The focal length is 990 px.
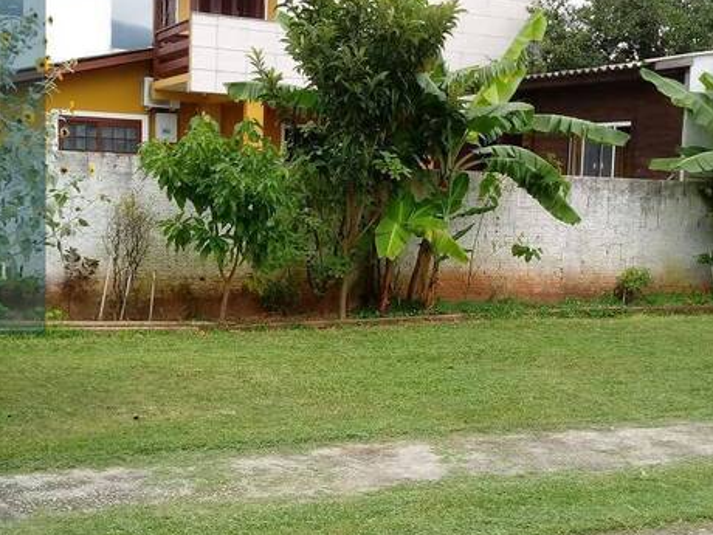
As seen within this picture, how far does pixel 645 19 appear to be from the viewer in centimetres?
2348

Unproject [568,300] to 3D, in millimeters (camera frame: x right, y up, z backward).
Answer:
(2845, -437, -13235)

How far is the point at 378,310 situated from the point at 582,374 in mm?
3390

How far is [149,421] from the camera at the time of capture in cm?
679

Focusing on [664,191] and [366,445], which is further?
[664,191]

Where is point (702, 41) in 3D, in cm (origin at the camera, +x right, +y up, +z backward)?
(828, 540, -2363)

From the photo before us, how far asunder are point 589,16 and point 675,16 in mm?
2010

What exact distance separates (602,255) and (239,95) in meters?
5.38

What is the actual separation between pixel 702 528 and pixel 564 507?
70 centimetres

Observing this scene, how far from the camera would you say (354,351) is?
31.7 ft

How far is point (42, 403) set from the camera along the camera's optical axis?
715cm

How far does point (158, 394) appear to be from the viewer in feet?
24.9

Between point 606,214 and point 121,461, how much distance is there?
9.24 m

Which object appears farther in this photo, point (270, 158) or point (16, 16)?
point (270, 158)

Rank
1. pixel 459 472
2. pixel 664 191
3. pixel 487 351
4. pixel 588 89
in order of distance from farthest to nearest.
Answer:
1. pixel 588 89
2. pixel 664 191
3. pixel 487 351
4. pixel 459 472

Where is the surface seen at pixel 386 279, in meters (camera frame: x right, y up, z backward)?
(0.35, -0.15, -11.61)

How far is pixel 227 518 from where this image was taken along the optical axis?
485cm

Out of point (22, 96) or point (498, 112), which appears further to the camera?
point (498, 112)

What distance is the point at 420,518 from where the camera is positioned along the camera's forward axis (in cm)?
492

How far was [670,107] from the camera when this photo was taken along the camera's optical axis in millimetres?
15822

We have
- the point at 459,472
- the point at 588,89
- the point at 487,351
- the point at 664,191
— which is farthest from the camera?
the point at 588,89

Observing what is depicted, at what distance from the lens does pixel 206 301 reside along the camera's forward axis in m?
11.3

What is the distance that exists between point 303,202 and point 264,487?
5971mm
